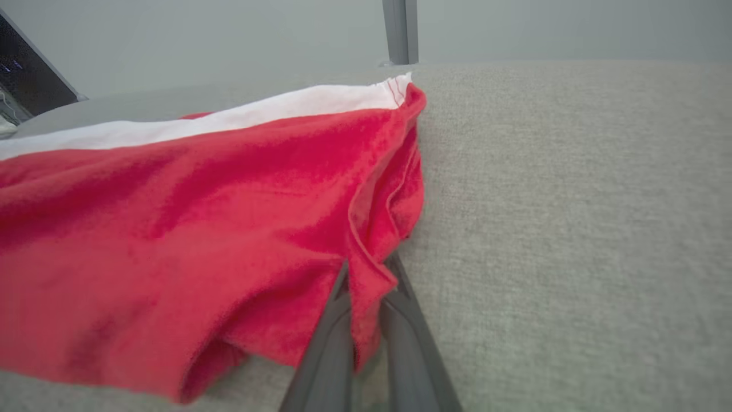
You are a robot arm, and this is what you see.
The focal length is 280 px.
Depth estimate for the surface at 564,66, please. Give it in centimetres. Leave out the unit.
19.8
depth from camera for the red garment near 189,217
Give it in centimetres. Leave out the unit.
14.0
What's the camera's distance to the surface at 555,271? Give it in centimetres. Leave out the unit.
9.8
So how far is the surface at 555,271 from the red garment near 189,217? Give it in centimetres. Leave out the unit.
16.1
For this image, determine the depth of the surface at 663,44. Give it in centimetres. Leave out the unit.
38.5
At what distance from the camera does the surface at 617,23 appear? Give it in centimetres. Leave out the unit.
38.4
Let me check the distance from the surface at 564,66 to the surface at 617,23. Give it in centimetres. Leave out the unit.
34.0
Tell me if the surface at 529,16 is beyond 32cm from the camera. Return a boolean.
True
